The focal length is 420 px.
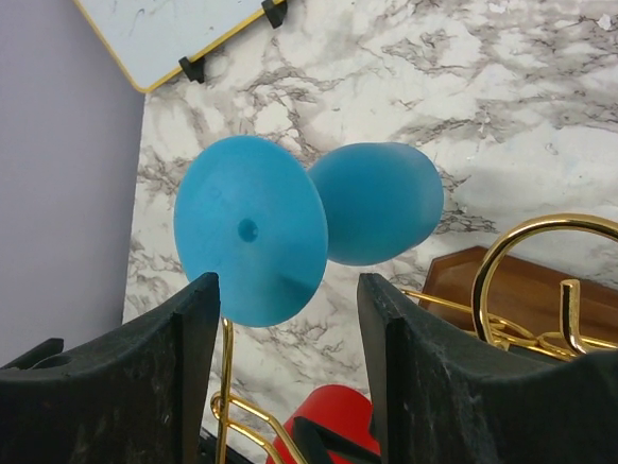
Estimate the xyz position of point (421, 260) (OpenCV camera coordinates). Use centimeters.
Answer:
(11.3, 2.9, 42.2)

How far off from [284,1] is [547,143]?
1.087 feet

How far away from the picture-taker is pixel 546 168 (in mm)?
357

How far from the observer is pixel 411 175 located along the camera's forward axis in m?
0.247

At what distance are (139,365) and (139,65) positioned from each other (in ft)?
2.003

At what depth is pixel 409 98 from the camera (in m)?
0.421

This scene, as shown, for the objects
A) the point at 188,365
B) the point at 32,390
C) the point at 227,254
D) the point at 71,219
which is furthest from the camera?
the point at 71,219

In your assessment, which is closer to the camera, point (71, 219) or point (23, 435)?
point (23, 435)

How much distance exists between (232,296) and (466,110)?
12.48 inches

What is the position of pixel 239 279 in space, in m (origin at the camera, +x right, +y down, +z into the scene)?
(-0.028, 0.019, 0.169)

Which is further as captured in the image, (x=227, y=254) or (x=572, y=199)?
(x=572, y=199)

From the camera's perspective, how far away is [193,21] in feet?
1.712

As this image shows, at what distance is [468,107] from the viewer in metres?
0.390

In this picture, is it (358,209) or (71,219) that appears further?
(71,219)

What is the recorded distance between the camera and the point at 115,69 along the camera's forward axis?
0.649 metres

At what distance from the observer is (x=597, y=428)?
0.117 feet

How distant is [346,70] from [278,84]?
0.094 meters

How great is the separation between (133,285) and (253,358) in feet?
0.898

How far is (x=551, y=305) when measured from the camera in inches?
13.62

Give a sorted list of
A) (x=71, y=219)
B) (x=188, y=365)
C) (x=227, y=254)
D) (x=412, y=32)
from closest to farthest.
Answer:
(x=188, y=365) < (x=227, y=254) < (x=412, y=32) < (x=71, y=219)

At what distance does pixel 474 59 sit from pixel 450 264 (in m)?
0.193

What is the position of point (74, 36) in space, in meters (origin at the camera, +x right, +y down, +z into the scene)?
(-0.336, -0.281, 0.591)

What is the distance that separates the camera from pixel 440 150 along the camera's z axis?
406 mm
